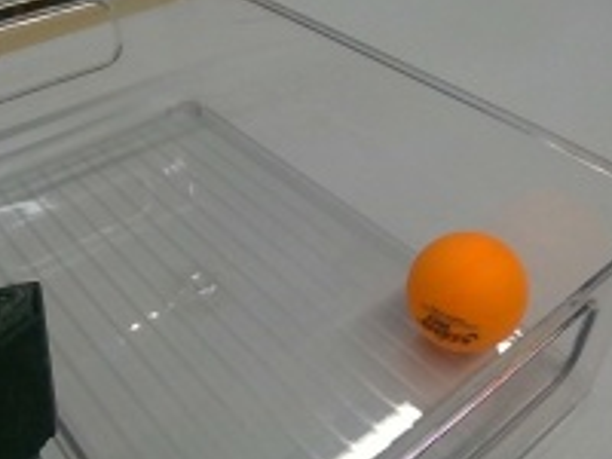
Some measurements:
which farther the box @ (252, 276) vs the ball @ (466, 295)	the box
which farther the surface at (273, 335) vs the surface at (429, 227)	the surface at (429, 227)
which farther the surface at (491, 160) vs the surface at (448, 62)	the surface at (448, 62)
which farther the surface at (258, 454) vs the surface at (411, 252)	the surface at (411, 252)
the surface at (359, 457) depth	8.1 inches
